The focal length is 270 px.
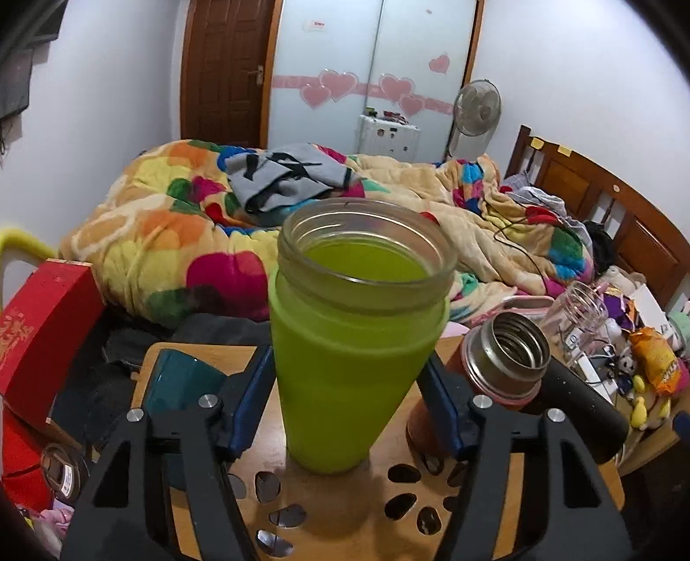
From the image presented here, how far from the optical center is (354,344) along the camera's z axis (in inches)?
2.76

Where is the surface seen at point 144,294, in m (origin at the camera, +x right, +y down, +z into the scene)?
(-0.322, 0.022, 0.342)

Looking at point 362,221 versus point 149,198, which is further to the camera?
point 149,198

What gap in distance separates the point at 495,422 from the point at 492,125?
199.2cm

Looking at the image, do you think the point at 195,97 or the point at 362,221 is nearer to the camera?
the point at 362,221

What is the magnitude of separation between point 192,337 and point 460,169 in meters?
0.979

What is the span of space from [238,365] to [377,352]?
0.203m

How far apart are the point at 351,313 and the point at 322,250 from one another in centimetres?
3.0

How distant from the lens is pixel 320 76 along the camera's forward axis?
1.517 metres

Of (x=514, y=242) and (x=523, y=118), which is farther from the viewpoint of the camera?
(x=523, y=118)

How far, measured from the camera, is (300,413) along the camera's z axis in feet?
0.343

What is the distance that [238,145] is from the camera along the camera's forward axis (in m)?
2.216

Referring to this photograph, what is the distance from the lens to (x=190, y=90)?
5.664 ft

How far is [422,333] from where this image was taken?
0.244 feet

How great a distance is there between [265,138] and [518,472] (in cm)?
214.3

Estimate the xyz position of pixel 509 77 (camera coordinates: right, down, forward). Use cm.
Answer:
(112.5, -139.4, 117.7)

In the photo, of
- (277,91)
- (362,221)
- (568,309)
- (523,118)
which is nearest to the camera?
(362,221)

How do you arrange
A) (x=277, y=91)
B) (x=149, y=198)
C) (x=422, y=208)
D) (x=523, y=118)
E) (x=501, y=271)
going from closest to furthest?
(x=149, y=198), (x=501, y=271), (x=422, y=208), (x=523, y=118), (x=277, y=91)

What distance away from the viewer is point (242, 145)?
2.226 metres

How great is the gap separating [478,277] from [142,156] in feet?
3.555

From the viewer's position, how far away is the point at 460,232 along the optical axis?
546 mm

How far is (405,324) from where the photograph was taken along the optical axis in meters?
0.071

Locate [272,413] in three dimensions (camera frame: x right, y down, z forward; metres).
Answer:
(-0.061, 0.111, 0.200)
